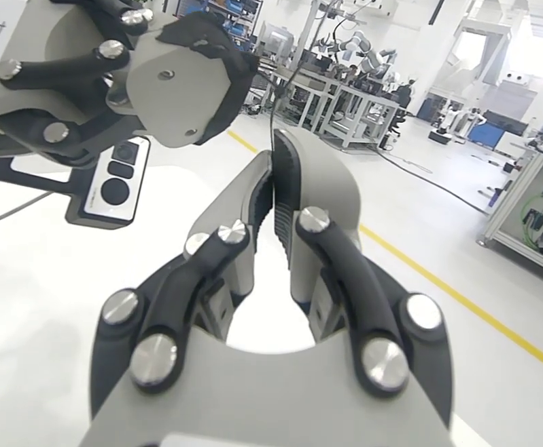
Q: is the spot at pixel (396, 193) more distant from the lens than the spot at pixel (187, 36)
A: Yes
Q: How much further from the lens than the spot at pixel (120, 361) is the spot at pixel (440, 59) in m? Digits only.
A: 5.39
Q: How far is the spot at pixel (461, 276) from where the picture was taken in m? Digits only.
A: 2.25
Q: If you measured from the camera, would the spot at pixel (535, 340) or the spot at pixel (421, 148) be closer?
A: spot at pixel (535, 340)
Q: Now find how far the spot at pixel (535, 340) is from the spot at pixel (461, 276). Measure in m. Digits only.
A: 0.46
